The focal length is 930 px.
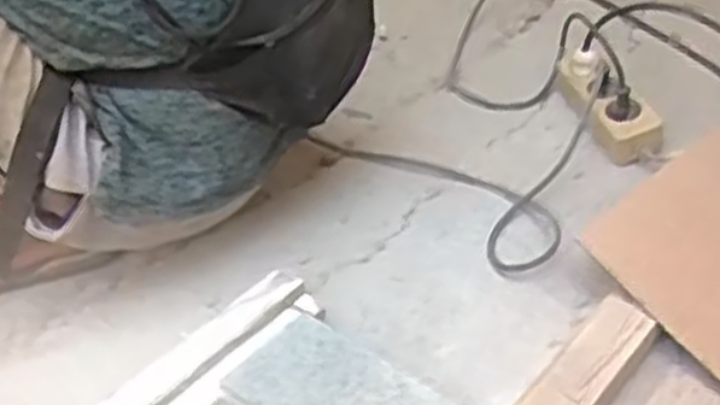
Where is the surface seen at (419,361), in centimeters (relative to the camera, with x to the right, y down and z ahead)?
(5.4, 14.4, 83.4)

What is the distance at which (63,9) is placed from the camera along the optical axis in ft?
2.343

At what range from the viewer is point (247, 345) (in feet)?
2.554

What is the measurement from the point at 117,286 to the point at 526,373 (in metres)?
0.404

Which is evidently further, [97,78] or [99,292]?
[99,292]

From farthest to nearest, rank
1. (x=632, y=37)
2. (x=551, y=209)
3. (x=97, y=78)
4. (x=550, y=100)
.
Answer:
(x=632, y=37)
(x=550, y=100)
(x=551, y=209)
(x=97, y=78)

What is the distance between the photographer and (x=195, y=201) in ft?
2.659

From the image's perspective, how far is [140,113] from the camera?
0.756 m

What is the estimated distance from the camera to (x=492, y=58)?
4.071ft

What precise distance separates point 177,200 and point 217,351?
0.442ft

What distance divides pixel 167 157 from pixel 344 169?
0.942ft

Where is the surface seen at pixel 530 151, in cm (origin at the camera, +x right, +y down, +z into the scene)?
(18.8, -5.6, 103.4)

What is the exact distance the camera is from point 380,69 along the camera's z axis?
1.279m

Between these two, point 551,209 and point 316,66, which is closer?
point 316,66

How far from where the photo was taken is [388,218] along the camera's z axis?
992 mm

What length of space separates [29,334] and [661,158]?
2.254 feet

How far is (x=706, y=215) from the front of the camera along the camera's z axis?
2.902 feet

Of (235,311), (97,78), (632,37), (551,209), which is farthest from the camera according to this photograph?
(632,37)

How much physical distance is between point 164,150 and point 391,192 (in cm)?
29.4

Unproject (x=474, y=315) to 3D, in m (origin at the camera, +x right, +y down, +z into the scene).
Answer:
(0.110, 0.108, 0.888)

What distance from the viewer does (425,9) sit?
1.404 meters

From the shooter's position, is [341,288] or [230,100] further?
[341,288]

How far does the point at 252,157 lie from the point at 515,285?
288mm
